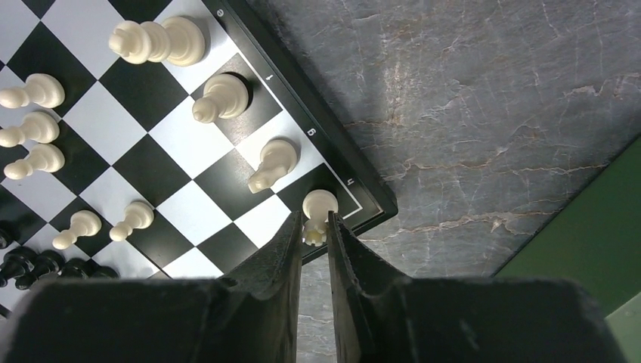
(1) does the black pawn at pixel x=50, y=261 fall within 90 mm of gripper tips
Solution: no
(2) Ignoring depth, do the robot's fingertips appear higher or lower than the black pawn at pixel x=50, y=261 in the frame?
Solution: higher
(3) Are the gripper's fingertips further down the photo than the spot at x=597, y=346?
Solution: no
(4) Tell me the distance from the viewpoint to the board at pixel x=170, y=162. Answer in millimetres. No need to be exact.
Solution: about 168 mm
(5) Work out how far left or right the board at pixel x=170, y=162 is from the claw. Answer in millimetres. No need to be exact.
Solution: left by 75 mm
